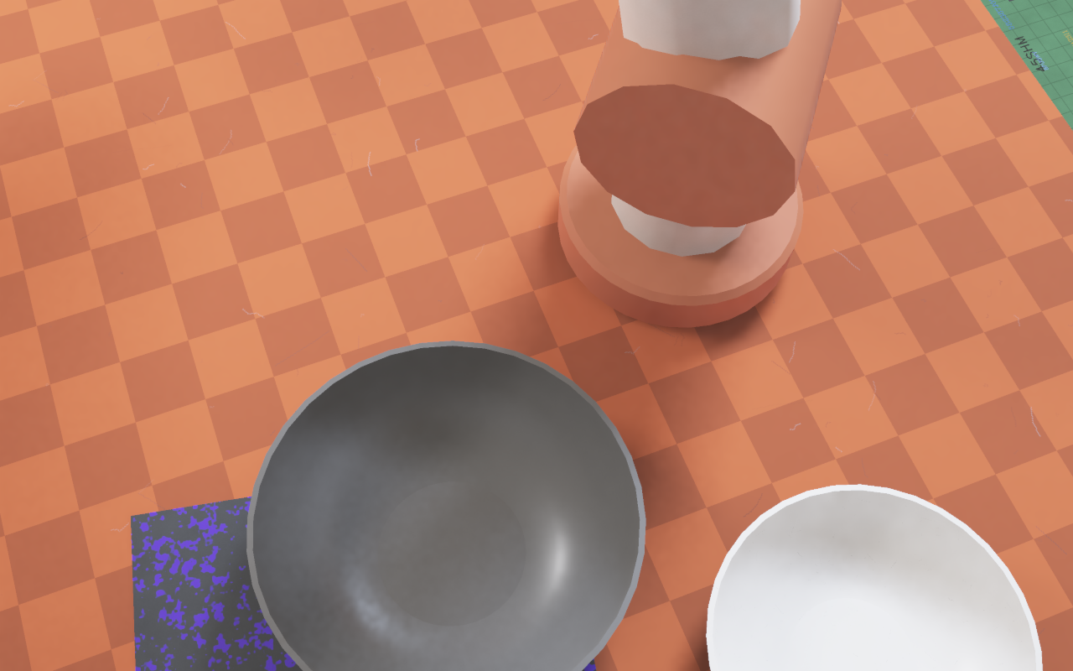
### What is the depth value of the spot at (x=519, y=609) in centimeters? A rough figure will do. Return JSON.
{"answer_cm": 62}

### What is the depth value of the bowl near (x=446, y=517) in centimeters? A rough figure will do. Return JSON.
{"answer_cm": 65}

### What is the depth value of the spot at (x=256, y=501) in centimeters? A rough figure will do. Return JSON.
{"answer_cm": 59}

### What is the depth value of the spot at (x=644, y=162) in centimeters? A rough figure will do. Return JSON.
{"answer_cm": 59}

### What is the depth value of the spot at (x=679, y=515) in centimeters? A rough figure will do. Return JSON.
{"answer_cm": 66}

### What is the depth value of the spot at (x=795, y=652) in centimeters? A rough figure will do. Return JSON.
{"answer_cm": 62}

